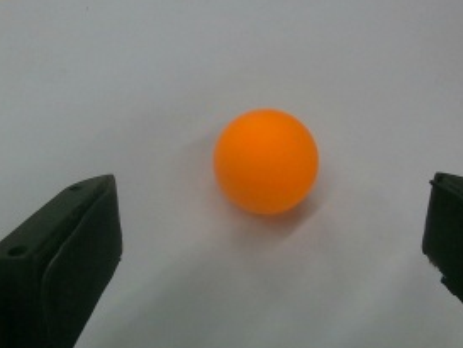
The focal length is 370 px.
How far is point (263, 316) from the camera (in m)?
0.13
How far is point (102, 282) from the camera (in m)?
0.09
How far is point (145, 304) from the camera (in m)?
0.13
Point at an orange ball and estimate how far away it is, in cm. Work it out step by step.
Pixel: (267, 150)
Edges: (266, 109), (266, 213)
Apparent span = 213 − 109 = 104 px
Real span ≈ 3.8 cm
Distance from the camera = focal length × real span / apparent span = 370 × 3.8 / 104 = 13.5 cm
